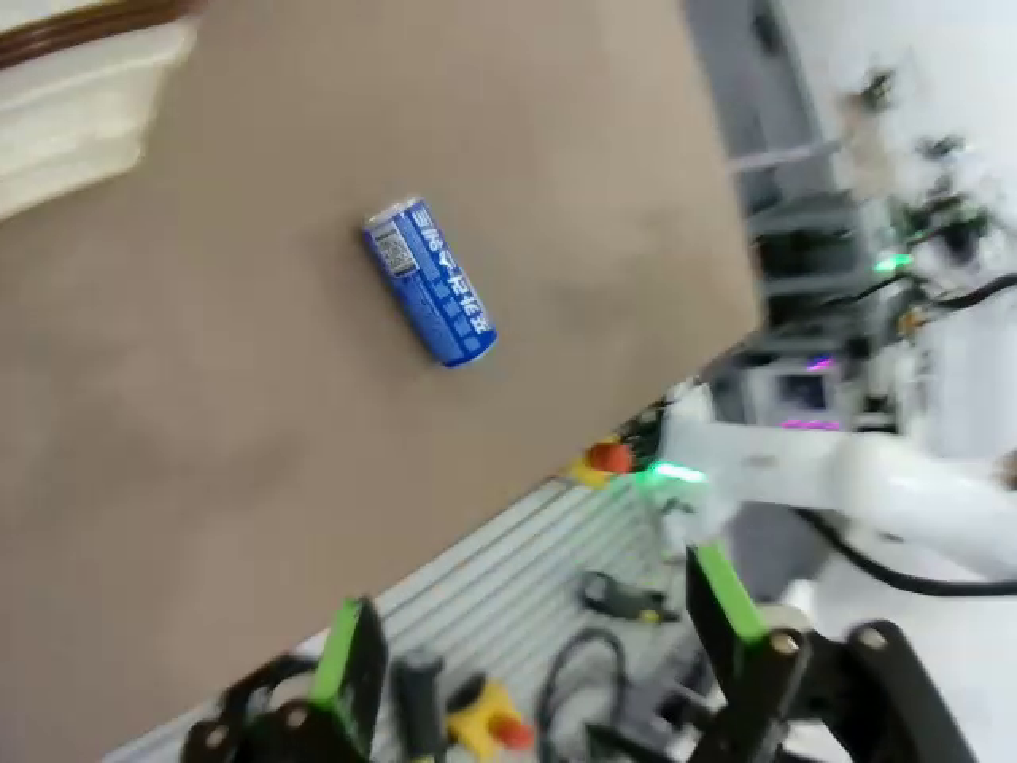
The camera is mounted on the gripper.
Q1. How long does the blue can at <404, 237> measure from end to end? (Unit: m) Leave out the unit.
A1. 0.138

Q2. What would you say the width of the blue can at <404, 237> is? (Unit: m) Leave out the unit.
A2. 0.054

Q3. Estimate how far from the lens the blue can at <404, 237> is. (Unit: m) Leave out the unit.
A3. 0.426

